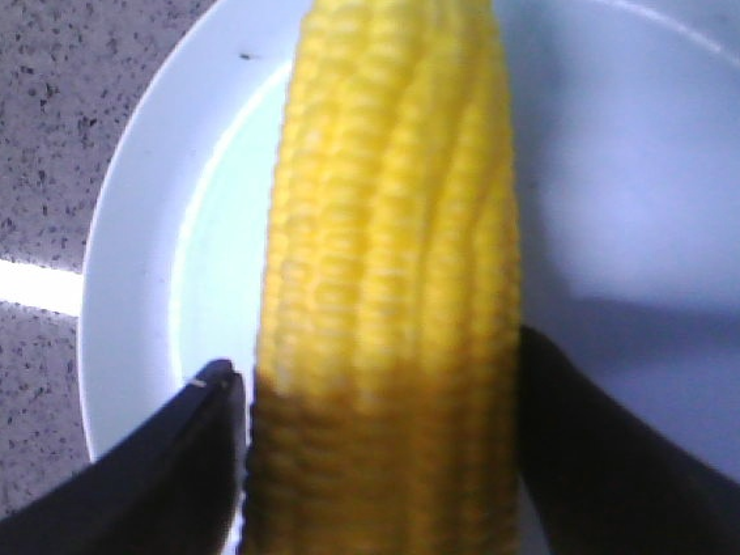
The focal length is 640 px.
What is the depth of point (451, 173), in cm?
10.2
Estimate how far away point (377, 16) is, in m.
0.104
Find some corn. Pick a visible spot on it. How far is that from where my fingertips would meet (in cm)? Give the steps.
Where the fingertips would meet: at (386, 402), depth ≈ 11.7 cm
Corn: at (381, 456), depth ≈ 9.7 cm
Ahead = object depth - fingertip depth = 9.7 - 11.7 = -2.0 cm
Right of the fingertips ≈ -0.1 cm
Down from the fingertips ≈ 0.2 cm
Straight-line distance = √(ahead² + right² + down²) = √((-2.0)² + (-0.1)² + 0.2²) = 2.0 cm
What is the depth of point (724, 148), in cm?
11.9
